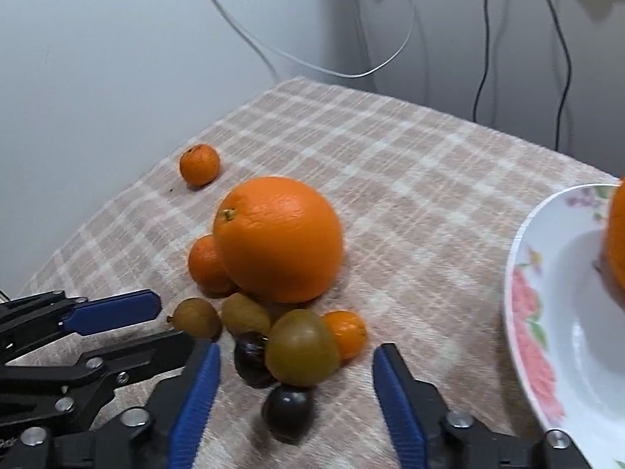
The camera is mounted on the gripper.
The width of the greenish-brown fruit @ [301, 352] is 3.1 centimetres.
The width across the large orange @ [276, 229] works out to 6.4 centimetres.
